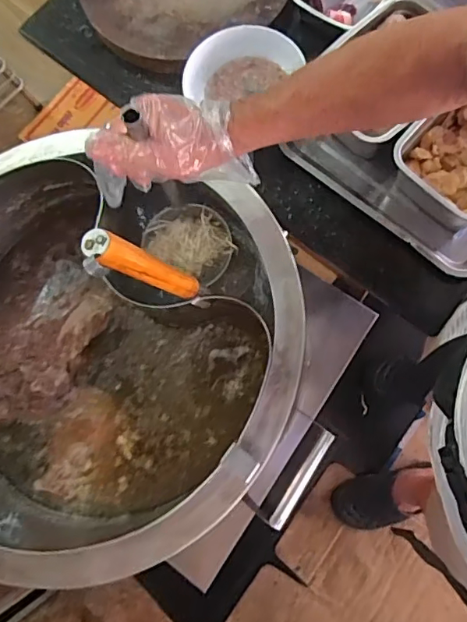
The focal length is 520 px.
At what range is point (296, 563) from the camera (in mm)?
1271

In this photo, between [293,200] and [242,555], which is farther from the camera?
[242,555]

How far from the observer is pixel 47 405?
0.729m

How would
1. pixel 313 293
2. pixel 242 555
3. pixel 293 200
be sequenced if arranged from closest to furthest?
pixel 293 200, pixel 313 293, pixel 242 555

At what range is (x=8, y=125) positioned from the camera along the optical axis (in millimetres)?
1449

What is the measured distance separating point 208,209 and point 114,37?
29.4 cm

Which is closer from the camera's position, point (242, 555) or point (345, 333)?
point (345, 333)

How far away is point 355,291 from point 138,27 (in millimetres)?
621

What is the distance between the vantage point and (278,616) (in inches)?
49.19

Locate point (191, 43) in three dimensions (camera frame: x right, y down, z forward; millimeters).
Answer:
(-58, -388, 700)

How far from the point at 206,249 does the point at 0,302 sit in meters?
0.300

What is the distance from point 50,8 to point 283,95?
0.554 m

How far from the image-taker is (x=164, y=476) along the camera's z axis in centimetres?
69.8

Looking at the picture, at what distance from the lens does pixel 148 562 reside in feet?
1.878

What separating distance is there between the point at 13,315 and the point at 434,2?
0.713 metres

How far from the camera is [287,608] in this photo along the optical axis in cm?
125.0

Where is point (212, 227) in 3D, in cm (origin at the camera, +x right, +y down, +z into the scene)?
(-2.4, -12.1, 70.0)

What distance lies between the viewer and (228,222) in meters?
0.694

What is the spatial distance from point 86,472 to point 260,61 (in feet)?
1.961

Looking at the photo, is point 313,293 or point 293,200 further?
point 313,293

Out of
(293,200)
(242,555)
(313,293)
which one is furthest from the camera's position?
(242,555)

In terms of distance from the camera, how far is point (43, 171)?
65.7 cm

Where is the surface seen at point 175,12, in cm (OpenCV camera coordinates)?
(-8.3, -44.5, 71.5)
